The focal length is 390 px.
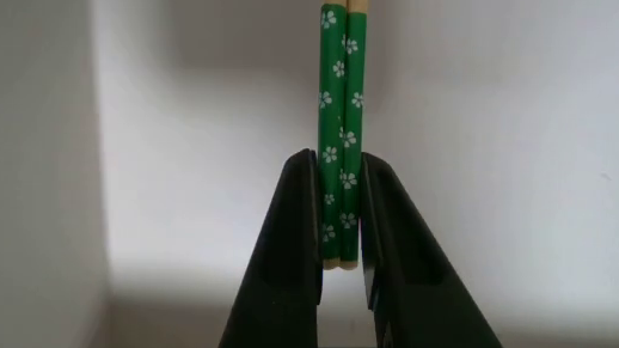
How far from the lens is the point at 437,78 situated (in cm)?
16.9

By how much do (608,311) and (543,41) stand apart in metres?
0.155

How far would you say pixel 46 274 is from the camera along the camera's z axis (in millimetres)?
149

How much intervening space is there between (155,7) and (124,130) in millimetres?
53

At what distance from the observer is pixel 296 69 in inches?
6.48

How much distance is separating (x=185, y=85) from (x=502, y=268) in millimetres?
179

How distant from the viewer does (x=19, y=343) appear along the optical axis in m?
0.141

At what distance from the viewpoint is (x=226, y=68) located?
0.163 meters

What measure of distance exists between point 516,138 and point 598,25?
0.179ft

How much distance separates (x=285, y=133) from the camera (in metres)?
0.174

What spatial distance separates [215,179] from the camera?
0.592 feet

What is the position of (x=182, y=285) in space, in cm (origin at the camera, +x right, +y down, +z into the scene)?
(-6.6, 5.8, 20.2)

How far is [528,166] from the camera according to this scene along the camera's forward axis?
18.4 cm

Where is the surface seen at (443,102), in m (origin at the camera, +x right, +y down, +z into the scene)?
(0.059, -0.032, 0.172)

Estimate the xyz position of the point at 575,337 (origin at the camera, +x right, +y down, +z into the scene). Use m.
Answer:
(0.150, 0.093, 0.220)

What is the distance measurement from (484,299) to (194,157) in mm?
167

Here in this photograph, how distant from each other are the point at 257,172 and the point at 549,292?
16.8cm

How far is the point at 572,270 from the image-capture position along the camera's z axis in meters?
0.204
